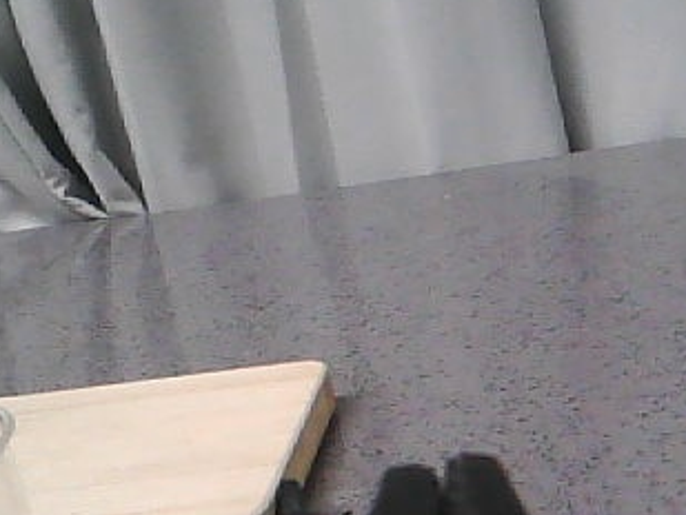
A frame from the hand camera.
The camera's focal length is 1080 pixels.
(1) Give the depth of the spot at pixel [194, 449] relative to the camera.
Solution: 36.3 cm.
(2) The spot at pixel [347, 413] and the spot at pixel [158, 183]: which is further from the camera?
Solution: The spot at pixel [158, 183].
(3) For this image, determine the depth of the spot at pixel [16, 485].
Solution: 26.1 cm.
